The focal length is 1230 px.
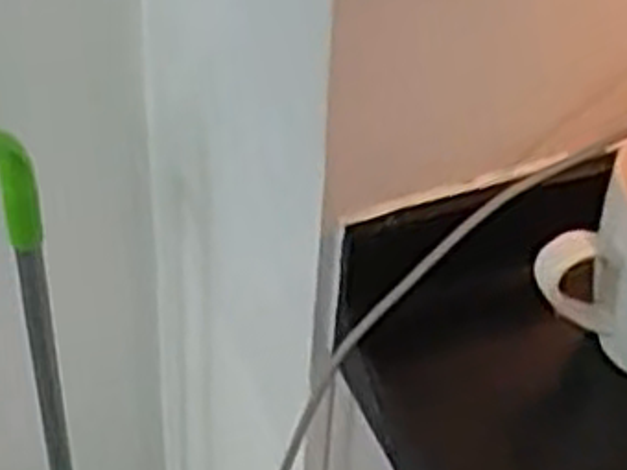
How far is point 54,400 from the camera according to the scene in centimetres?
103.2

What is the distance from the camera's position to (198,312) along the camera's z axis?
3.635 feet

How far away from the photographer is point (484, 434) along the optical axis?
678 mm

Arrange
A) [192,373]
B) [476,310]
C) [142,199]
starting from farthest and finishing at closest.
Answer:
[192,373] > [142,199] > [476,310]

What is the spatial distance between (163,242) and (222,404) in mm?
217

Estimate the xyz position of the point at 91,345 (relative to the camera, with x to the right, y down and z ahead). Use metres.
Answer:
(-0.214, 0.107, 1.174)

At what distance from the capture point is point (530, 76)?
1.994ft

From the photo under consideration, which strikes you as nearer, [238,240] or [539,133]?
[539,133]

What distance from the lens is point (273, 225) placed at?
3.308 feet

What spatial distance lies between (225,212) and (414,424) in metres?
0.359

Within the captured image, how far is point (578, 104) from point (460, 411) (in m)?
0.177

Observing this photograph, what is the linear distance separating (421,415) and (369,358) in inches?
1.70

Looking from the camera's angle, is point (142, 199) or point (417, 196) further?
point (142, 199)

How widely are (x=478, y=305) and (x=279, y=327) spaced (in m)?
0.468

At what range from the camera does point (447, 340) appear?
668mm

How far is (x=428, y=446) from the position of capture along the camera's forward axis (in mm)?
687

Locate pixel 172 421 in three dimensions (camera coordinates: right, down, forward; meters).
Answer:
(-0.141, 0.185, 1.219)

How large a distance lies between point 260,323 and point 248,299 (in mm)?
32

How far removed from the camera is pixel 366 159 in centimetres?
59.7

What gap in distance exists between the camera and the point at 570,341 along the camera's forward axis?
0.654 m

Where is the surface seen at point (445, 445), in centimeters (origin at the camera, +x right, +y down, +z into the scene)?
(7.1, 11.5, 68.3)

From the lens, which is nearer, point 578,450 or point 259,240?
point 578,450

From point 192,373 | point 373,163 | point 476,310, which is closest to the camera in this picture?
point 373,163
